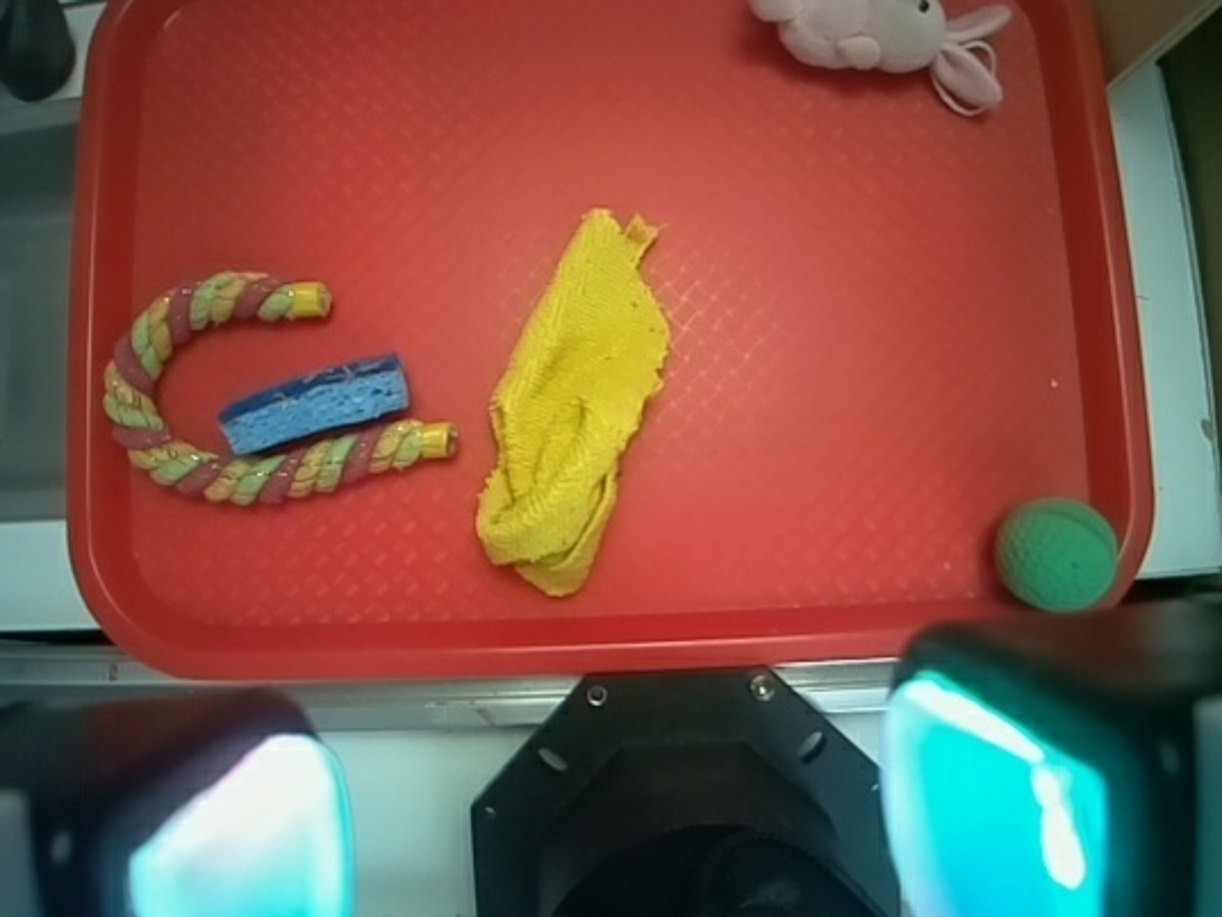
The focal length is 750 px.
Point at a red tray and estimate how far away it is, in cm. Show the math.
Position in the image: (383, 108)
Edges: (75, 300), (1129, 284)
Span in pixels = sqrt((1129 - 75)**2 + (300 - 284)**2) = 1054 px
Actual span ~ 41.4 cm
Depth = focal length * actual span / span in pixels = 750 * 41.4 / 1054 = 29.5 cm
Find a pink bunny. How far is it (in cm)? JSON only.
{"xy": [849, 14], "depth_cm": 27.8}
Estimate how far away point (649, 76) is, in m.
0.303
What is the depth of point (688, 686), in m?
0.275
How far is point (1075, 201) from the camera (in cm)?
29.7
